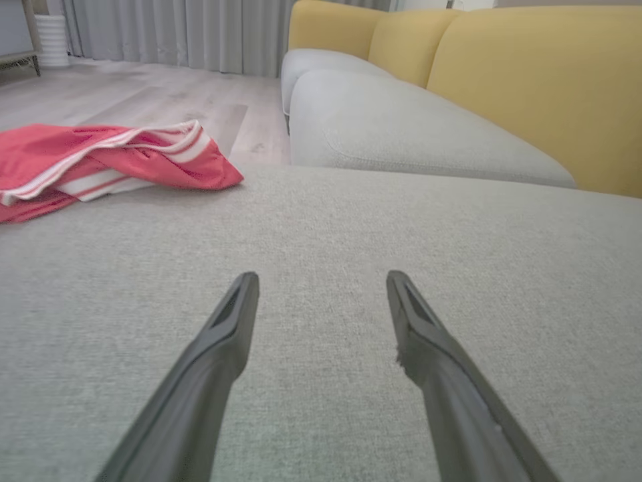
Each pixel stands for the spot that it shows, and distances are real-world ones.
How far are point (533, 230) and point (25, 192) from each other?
0.422 metres

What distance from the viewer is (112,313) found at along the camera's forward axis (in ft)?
0.558

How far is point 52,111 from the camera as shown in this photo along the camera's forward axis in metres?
1.646

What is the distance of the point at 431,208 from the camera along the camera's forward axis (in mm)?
317

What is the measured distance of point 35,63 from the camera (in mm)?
2259

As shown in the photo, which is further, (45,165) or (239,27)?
(239,27)

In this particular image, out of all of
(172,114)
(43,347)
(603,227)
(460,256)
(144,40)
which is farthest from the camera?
(144,40)

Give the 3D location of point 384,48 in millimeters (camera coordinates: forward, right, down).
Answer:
(2180, 417, -1263)

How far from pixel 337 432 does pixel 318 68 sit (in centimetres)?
160.9

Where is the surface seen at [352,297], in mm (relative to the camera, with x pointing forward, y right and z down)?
(200, 20, 35)

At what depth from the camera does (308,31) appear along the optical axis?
8.259 ft

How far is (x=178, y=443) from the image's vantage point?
0.055m

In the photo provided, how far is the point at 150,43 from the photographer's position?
3.160m

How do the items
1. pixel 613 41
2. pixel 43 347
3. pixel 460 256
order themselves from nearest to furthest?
1. pixel 43 347
2. pixel 460 256
3. pixel 613 41

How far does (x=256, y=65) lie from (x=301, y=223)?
11.889ft

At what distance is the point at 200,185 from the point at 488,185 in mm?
333

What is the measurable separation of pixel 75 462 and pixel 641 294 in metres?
0.364

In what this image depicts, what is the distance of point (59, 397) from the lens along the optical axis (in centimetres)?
13.3

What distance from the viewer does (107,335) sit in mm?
159

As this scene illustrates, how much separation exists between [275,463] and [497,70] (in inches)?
49.52

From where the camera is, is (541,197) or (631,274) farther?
(541,197)

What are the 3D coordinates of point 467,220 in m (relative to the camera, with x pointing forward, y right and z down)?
(0.301, 0.135, -0.019)

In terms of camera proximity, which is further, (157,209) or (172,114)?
(172,114)
